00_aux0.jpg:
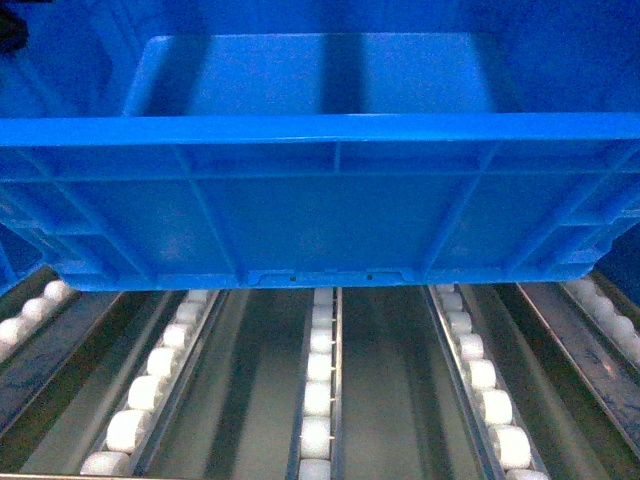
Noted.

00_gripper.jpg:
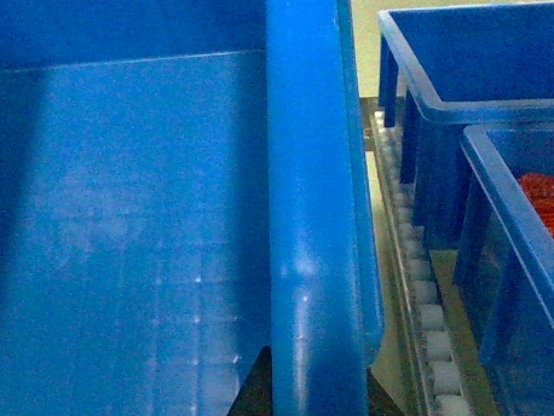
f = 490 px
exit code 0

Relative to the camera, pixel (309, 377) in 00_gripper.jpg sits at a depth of 7 cm.
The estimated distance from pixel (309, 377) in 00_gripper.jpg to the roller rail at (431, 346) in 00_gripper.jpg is 41 cm.
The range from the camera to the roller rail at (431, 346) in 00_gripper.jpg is 45 cm.
